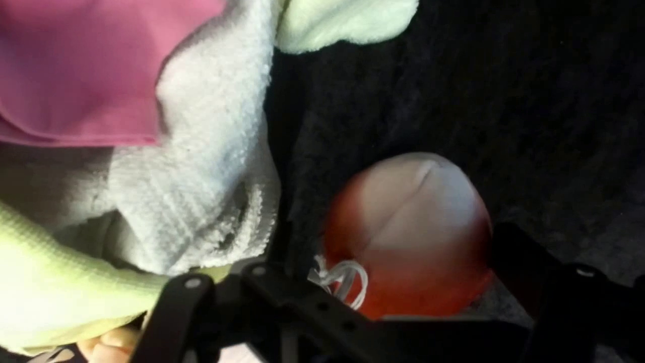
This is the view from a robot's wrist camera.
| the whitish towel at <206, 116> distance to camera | 0.13 m |
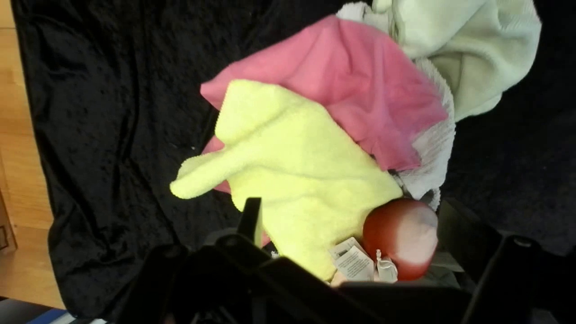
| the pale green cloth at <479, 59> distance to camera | 0.30 m |
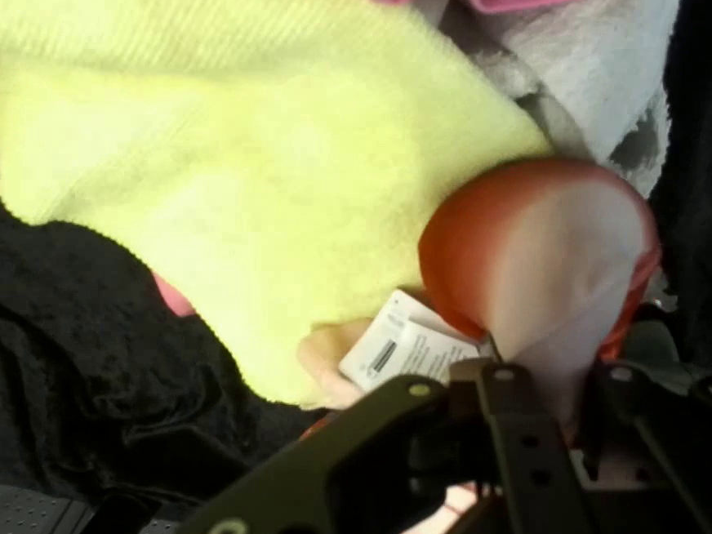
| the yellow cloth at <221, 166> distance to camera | 0.18 m |
